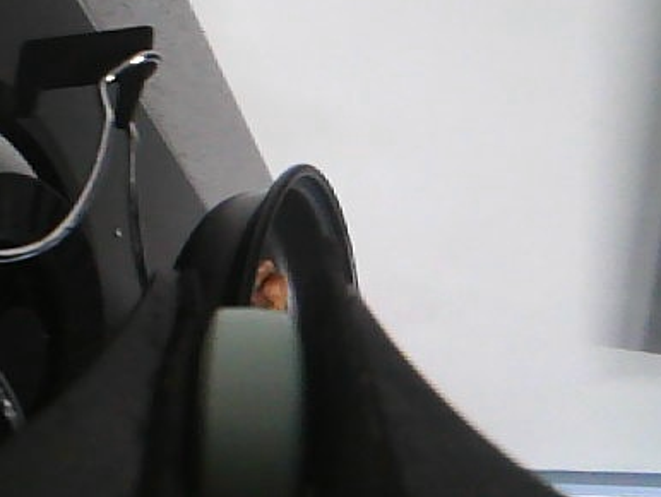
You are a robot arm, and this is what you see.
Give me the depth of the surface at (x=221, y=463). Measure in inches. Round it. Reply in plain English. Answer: Measured from the camera, the surface at (x=221, y=463) is 4 in away.
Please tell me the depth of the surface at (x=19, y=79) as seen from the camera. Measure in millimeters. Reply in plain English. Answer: The camera is separated from the surface at (x=19, y=79) by 274 mm.
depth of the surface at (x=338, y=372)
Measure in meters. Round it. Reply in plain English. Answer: The estimated depth of the surface at (x=338, y=372) from the camera is 0.10 m.
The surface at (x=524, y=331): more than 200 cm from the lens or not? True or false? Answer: false
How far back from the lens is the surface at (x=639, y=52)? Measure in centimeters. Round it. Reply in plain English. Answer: The camera is separated from the surface at (x=639, y=52) by 49 cm.
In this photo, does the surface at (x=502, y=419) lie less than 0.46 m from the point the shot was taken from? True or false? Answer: false
